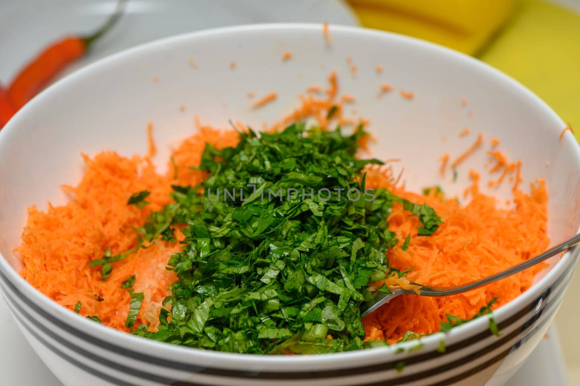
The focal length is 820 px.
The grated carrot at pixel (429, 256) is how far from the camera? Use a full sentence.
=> The depth of the grated carrot at pixel (429, 256) is 32.4 cm.
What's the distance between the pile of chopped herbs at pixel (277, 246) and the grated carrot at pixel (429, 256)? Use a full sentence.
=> As the crow flies, the pile of chopped herbs at pixel (277, 246) to the grated carrot at pixel (429, 256) is 6.4 cm.
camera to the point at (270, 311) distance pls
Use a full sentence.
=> The point at (270, 311) has a depth from the camera of 28.3 cm.
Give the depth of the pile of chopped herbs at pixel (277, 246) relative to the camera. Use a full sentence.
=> The distance from the camera to the pile of chopped herbs at pixel (277, 246) is 30.0 cm.
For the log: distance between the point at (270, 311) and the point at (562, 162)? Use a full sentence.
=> The distance separating the point at (270, 311) and the point at (562, 162) is roughly 13.2 cm.
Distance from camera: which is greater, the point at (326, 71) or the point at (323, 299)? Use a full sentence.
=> Between the point at (326, 71) and the point at (323, 299), the one lying at greater depth is the point at (326, 71).
